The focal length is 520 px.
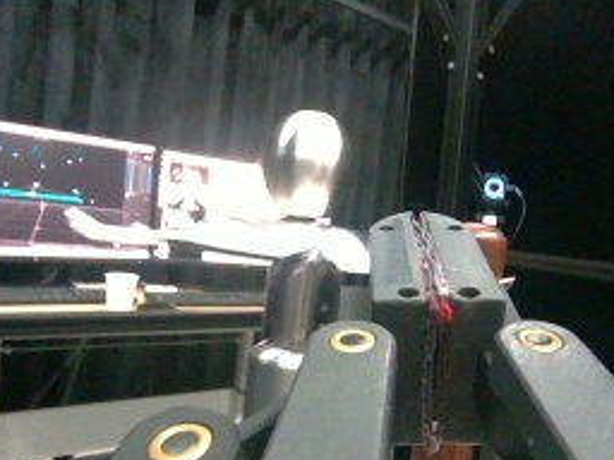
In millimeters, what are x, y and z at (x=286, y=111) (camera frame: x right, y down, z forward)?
(-81, -520, 2315)

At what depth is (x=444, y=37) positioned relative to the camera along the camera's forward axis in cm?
151.4

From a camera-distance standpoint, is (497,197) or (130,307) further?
(497,197)

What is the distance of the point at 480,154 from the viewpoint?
1.550 m

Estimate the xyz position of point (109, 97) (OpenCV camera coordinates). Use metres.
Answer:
(-0.695, -0.473, 1.944)

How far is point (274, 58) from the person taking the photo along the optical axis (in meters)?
2.262

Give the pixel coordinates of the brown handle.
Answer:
(490, 247)

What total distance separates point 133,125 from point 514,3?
1.370 metres

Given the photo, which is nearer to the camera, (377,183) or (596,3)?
(596,3)

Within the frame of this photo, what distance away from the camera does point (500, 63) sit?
1499 mm

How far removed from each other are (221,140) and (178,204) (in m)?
0.598

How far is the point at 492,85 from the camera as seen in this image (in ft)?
4.985

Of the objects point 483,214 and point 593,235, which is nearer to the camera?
point 593,235

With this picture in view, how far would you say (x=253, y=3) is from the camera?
218.7cm

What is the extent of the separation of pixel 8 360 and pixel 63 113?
82.4cm

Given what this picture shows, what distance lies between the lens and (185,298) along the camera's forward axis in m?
1.486

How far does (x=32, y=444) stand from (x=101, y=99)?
3.741 ft

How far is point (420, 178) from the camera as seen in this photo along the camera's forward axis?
157.0 centimetres
